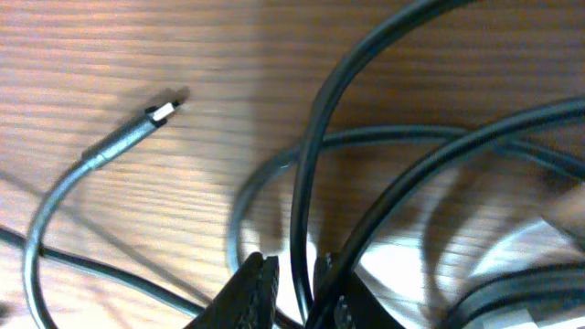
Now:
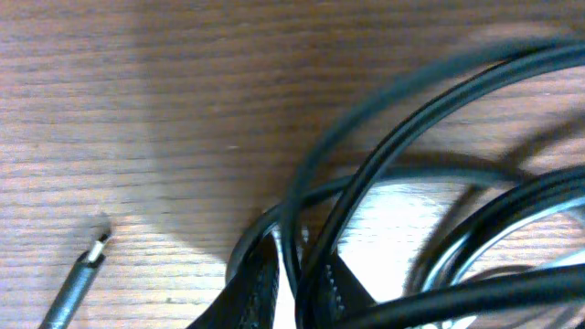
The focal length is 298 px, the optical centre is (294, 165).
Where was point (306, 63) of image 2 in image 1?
[277, 35]
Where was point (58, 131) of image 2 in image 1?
[71, 80]
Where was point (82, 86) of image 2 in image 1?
[91, 42]
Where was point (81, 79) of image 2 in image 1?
[91, 36]
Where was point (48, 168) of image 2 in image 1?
[63, 112]
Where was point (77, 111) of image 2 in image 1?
[86, 64]
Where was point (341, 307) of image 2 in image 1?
on the gripper
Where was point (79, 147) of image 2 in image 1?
[87, 96]
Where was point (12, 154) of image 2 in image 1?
[38, 97]
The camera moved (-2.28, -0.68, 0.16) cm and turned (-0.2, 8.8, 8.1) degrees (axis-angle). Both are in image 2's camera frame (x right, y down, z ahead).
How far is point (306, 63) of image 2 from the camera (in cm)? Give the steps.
Same point in image 1: (277, 35)
Lens distortion: small
Corrected for the turn = (277, 35) rotated by (0.2, -8.8, -8.1) degrees = (211, 37)
Disparity in x = 211 - 306 = -95 px
Pixels from centre = 211 - 294 = -83 px
Depth = (focal length × move right - pixels from centre × move ahead) / disparity = (298 × (-2.28) - (-83) × 0.16) / (-95) = (-679.44 - (-13.28)) / (-95) = -666.16 / (-95) = 7.0 cm
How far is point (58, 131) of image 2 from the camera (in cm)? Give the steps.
Same point in image 1: (71, 80)
Lens distortion: small
Corrected for the turn = (71, 80) rotated by (0.2, -8.8, -8.1) degrees = (-23, 107)
Disparity in x = -23 - 58 = -81 px
Pixels from centre = -23 - 294 = -317 px
Depth = (focal length × move right - pixels from centre × move ahead) / disparity = (298 × (-2.28) - (-317) × 0.16) / (-81) = (-679.44 - (-50.72)) / (-81) = -628.72 / (-81) = 7.8 cm
